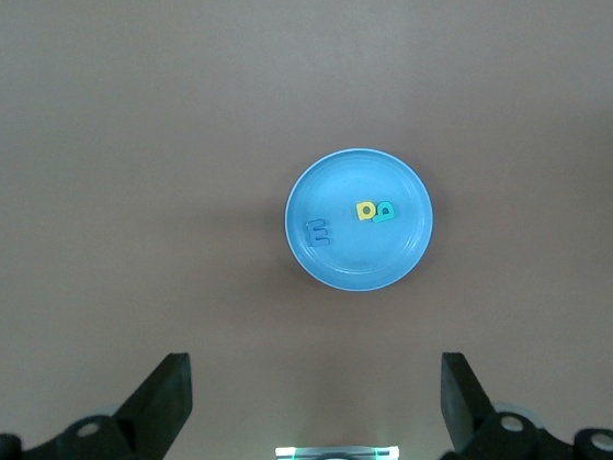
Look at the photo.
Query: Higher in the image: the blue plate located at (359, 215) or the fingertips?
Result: The blue plate located at (359, 215)
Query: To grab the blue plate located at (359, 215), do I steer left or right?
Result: Right
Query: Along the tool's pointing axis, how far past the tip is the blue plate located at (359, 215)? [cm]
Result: 42.3 cm
